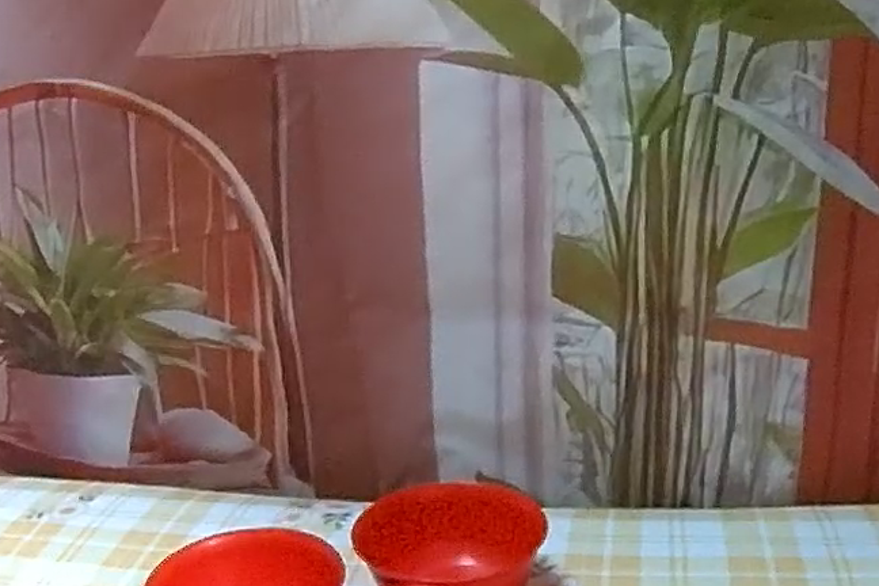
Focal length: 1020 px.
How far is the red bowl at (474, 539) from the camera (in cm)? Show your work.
Actual span ≈ 11.5 cm
Edge pixels: (357, 518), (535, 553)
Span in the image = √((535 - 357)² + (553 - 518)²) = 181 px
Depth = focal length · actual span / span in the image = 1020 · 11.5 / 181 = 64.8 cm
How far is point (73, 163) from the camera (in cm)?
74.0
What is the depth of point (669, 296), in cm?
74.6
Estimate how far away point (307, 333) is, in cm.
79.3
